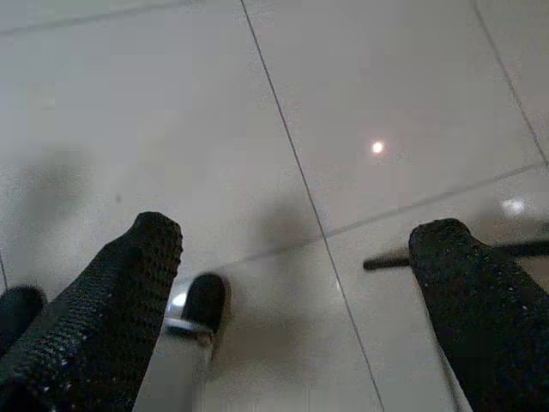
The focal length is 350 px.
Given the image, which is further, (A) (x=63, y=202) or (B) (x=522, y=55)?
(B) (x=522, y=55)

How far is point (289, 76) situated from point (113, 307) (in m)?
0.701

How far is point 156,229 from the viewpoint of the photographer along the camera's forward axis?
8.9cm

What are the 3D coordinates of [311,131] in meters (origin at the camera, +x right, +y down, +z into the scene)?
(0.077, -0.140, 0.691)

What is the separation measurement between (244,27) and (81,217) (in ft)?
1.609

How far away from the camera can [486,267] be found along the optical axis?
73mm

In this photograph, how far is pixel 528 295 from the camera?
66mm

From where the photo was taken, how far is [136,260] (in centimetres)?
7.5

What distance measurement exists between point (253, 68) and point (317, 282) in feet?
1.463

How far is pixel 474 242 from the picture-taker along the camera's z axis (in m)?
0.083

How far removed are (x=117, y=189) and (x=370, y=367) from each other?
22.40 inches

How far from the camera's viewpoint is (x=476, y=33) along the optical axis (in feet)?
2.714

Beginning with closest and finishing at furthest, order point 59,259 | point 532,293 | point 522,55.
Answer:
1. point 532,293
2. point 59,259
3. point 522,55

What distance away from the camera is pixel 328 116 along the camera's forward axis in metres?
0.702

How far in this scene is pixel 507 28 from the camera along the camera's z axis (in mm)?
838

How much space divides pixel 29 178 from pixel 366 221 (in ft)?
2.059

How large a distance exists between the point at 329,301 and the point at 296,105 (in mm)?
389

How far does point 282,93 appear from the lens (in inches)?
27.50

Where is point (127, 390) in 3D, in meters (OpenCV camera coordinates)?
(-0.028, 0.036, 0.067)

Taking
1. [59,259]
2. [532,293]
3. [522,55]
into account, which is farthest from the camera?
[522,55]

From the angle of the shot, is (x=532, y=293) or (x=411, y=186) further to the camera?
(x=411, y=186)

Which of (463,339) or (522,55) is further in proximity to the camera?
(522,55)

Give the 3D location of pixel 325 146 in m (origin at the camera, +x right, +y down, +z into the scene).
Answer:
(0.104, -0.111, 0.689)
